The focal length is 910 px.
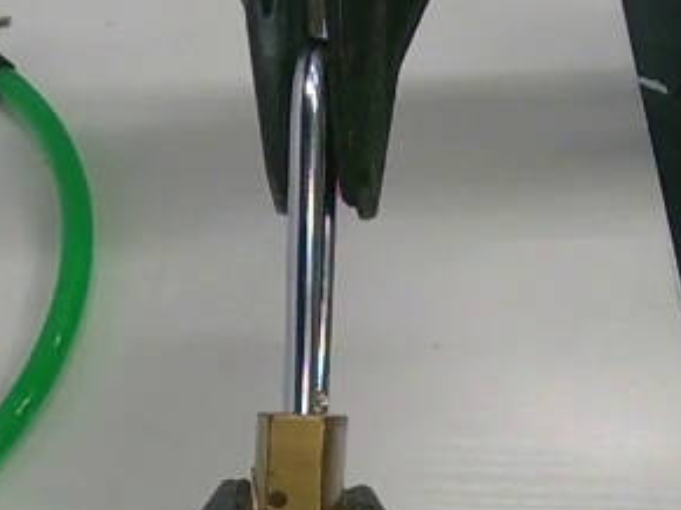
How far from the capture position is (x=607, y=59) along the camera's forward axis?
41.4cm

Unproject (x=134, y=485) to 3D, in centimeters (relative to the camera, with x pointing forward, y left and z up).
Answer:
(28.5, 6.6, -7.4)

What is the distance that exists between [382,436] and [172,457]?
6.9 cm

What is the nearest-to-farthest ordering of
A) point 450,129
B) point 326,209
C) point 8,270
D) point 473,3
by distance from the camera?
1. point 326,209
2. point 8,270
3. point 450,129
4. point 473,3

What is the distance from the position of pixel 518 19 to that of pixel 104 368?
0.820 ft

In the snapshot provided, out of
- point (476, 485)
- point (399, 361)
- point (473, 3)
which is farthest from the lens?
point (473, 3)

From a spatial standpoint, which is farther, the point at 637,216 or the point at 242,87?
the point at 242,87

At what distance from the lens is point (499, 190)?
1.196ft

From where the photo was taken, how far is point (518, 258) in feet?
1.119

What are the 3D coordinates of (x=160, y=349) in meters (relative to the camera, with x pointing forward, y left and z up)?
(0.320, 0.064, -0.034)

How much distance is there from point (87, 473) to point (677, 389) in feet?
0.645

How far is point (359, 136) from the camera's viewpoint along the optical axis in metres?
0.131

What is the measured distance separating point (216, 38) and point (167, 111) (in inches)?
2.07

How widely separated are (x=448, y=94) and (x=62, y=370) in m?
0.201

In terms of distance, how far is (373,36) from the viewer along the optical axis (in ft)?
0.419

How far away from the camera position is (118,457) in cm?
29.2

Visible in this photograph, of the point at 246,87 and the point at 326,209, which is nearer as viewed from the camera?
the point at 326,209

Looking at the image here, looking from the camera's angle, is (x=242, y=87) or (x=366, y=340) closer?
(x=366, y=340)

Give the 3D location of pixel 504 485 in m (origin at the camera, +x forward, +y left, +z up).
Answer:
(0.280, -0.051, -0.072)

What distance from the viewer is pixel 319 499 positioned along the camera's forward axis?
11.2 centimetres

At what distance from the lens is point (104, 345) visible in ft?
1.058

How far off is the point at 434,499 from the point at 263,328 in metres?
0.089

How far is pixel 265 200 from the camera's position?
1.202ft
